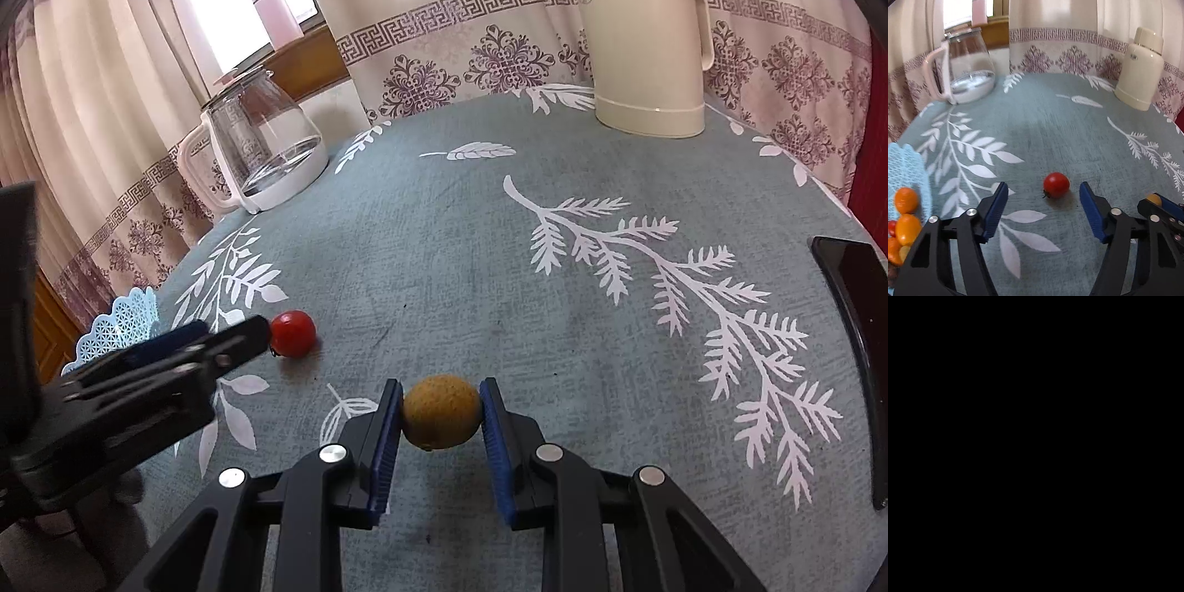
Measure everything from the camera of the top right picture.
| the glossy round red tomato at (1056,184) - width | 0.030 meters |
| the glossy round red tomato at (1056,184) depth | 0.145 meters |
